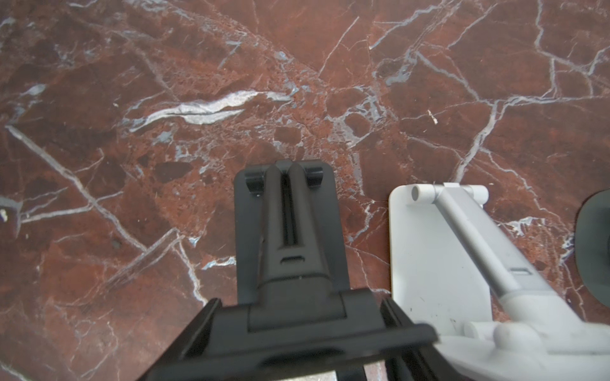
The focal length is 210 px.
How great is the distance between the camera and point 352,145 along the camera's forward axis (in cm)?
16.3

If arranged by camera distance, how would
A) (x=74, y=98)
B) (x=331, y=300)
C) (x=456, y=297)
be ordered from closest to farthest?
(x=331, y=300)
(x=456, y=297)
(x=74, y=98)

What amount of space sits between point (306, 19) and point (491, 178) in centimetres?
18.6

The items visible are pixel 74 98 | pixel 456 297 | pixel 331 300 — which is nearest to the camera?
pixel 331 300

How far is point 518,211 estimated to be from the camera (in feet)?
0.520

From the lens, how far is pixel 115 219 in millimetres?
154

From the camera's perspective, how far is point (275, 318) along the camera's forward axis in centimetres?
6.5

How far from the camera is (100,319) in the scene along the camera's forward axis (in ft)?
0.478

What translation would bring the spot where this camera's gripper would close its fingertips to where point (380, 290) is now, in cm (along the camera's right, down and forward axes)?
(5.4, 1.5, 5.5)

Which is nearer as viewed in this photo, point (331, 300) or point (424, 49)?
point (331, 300)

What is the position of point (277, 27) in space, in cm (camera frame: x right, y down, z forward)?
(-2.2, -12.4, 17.4)

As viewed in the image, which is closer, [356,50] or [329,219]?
[329,219]

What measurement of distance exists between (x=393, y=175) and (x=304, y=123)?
0.251 feet

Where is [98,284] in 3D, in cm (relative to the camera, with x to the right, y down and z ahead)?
(-14.3, 6.2, 14.9)

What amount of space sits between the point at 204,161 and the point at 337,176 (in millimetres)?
100

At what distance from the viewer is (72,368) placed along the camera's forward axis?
142 millimetres

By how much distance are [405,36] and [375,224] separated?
14.6cm

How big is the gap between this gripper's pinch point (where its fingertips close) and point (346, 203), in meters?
0.082

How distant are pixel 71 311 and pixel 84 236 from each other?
4.8cm

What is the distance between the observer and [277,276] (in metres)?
0.076

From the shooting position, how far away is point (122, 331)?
145 mm

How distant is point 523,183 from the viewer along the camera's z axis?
6.35 inches

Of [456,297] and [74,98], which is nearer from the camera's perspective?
[456,297]

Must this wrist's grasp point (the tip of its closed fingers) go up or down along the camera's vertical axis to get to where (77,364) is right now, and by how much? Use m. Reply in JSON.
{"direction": "down", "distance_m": 0.058}

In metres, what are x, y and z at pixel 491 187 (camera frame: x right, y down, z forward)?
(0.141, -0.002, 0.160)

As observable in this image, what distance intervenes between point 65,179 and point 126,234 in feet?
0.202

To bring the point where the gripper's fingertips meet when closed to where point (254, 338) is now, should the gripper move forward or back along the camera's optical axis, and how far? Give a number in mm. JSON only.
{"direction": "back", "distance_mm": 33}
